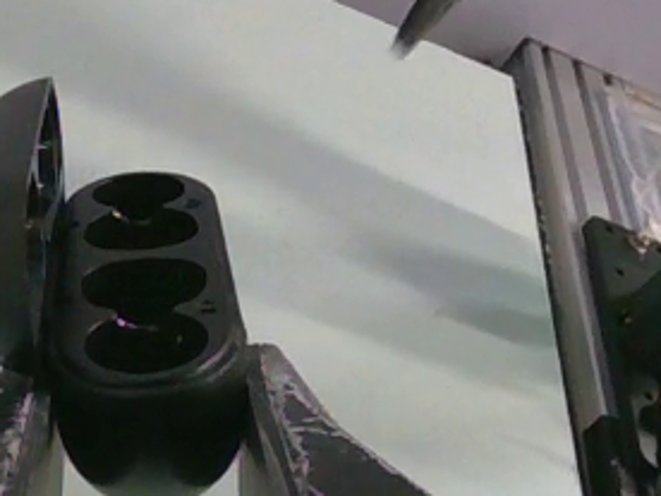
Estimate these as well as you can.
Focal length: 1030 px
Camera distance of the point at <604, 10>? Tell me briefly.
The point at <604, 10> appears at a camera distance of 0.861 m.
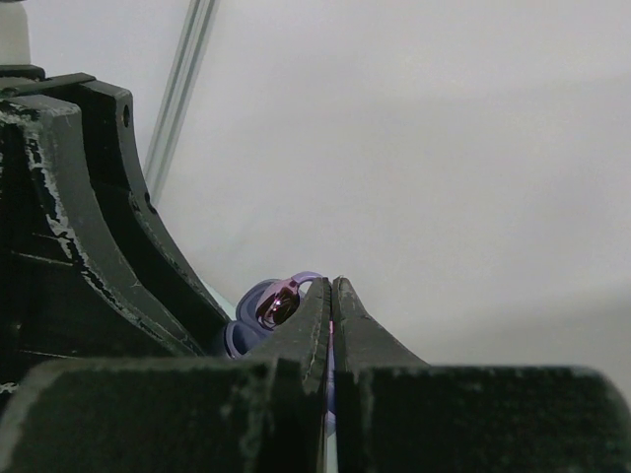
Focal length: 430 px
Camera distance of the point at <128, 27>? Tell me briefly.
The point at <128, 27> appears at a camera distance of 0.637 m.
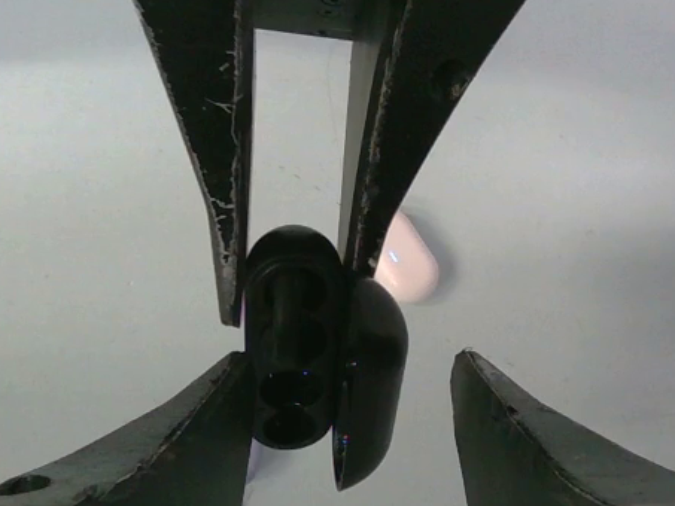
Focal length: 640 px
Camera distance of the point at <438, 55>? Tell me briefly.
The point at <438, 55> appears at a camera distance of 0.117 m.
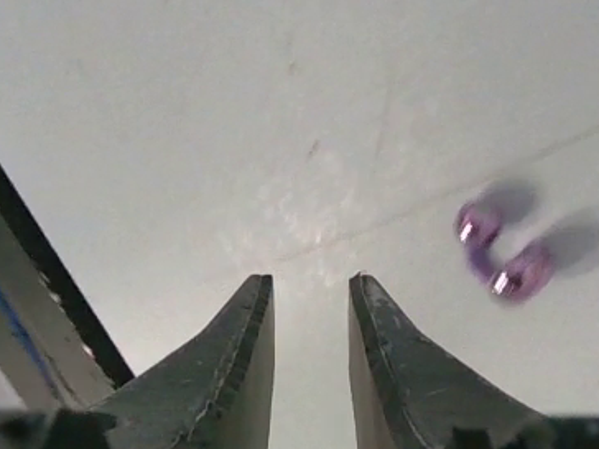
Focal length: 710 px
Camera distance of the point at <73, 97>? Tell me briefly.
The point at <73, 97> appears at a camera distance of 0.281 m.
